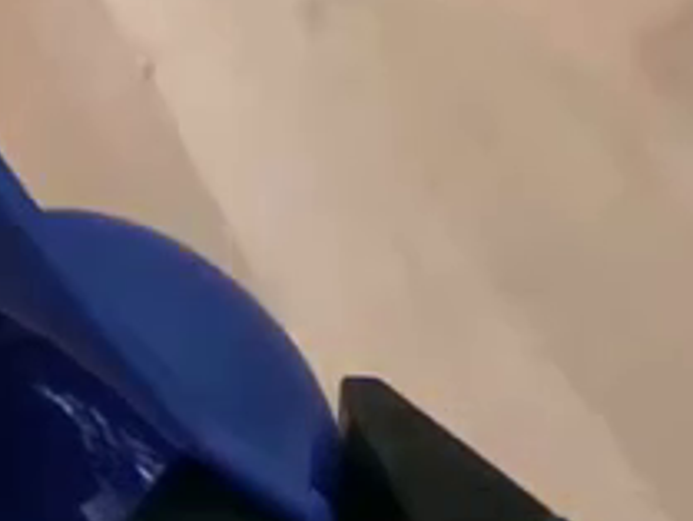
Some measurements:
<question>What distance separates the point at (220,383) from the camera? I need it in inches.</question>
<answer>3.6 in</answer>
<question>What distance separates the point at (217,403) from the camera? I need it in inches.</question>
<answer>3.4 in</answer>
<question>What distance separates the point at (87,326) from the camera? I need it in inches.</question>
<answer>3.2 in</answer>
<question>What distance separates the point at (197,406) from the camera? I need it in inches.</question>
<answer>3.3 in</answer>
